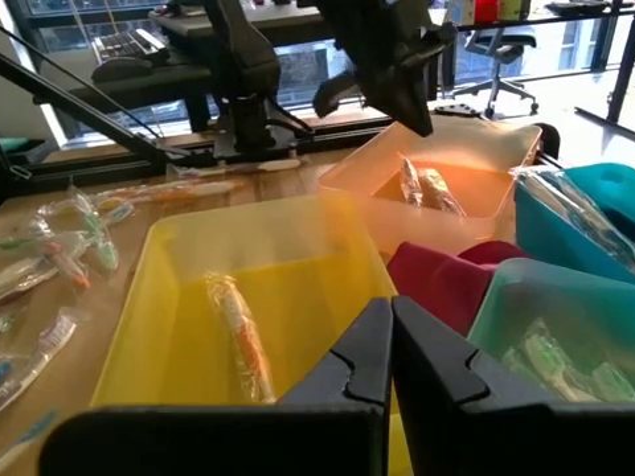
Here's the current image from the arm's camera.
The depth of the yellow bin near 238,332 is 35.2cm.
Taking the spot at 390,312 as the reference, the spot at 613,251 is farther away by 25.0cm.
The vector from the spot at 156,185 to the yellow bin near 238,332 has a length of 33.1cm.
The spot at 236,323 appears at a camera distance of 36.1cm.
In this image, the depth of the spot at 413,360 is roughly 7.9cm.
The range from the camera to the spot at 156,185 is 60.4cm.
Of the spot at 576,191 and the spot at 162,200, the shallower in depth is the spot at 576,191.
